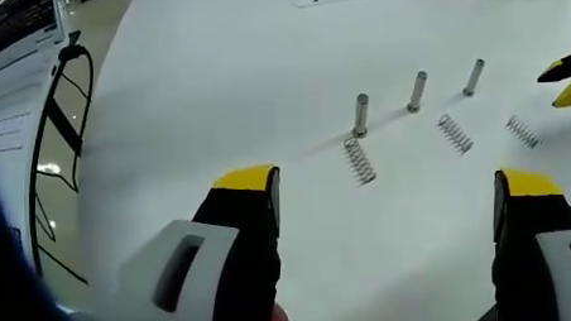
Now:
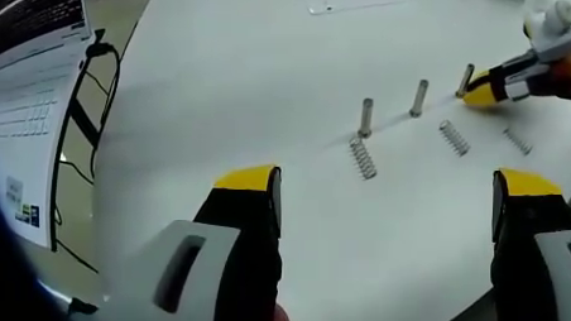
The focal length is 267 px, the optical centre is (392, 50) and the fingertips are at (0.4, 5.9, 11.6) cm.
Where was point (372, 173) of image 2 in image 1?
[371, 176]
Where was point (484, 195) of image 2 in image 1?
[485, 190]
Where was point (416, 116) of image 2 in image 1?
[414, 112]
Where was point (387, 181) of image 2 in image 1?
[385, 182]
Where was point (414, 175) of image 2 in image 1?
[416, 175]
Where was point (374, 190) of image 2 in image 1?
[372, 192]
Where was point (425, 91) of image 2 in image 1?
[423, 84]
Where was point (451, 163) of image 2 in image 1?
[452, 160]
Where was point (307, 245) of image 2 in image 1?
[305, 249]
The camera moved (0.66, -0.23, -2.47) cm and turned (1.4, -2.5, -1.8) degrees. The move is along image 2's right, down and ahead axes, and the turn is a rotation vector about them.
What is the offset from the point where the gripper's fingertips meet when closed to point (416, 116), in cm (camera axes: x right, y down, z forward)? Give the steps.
In image 1: (414, 112)
Lens distortion: small
Corrected for the turn = (414, 112) rotated by (-1.4, 2.5, 1.8) degrees = (424, 120)
Parallax in x = 424 − 416 = 8 px, too small to triangulate
Depth ≈ 36.2 cm
Right of the camera ≈ 3.3 cm
Down from the camera ≈ 9.3 cm
From the fingertips = (right, down, depth) − fingertips = (3.3, 9.3, 36.2) − (0.4, 5.9, 11.6) = (2.9, 3.4, 24.6) cm
Between the fingers? no
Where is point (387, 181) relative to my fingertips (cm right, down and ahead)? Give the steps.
In image 1: (385, 182)
Lens distortion: too large to triangulate
Depth ≈ 27.2 cm
Right of the camera ≈ -0.6 cm
Down from the camera ≈ 14.6 cm
From the fingertips = (right, down, depth) − fingertips = (-0.6, 14.6, 27.2) − (0.4, 5.9, 11.6) = (-1.0, 8.7, 15.6) cm
Between the fingers? no
